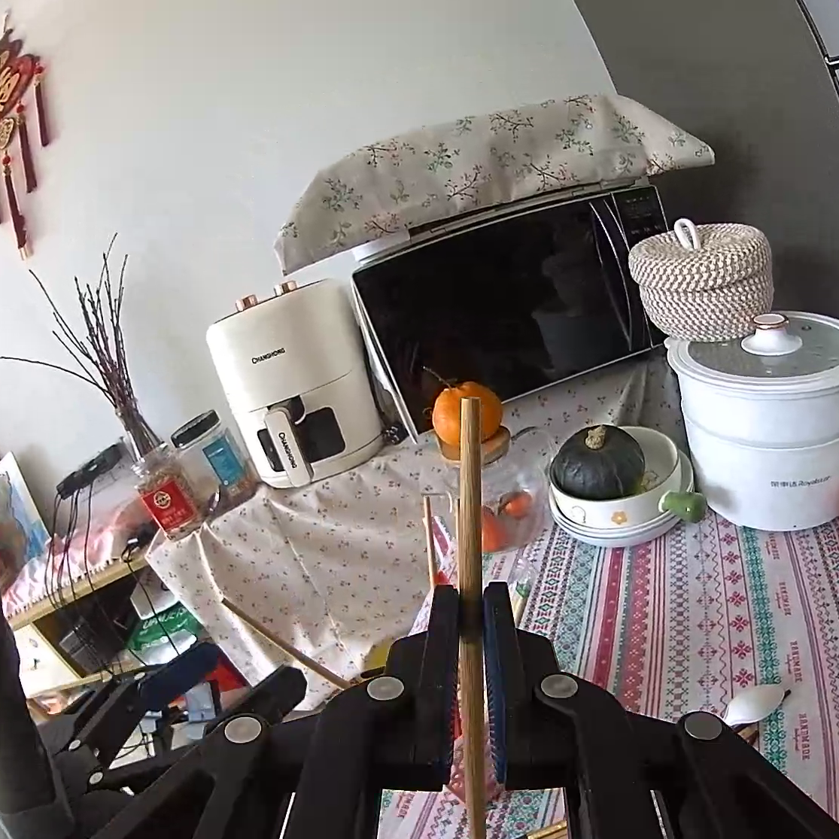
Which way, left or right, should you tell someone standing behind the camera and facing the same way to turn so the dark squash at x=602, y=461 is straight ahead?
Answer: Right.
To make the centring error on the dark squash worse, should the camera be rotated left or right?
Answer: Left.
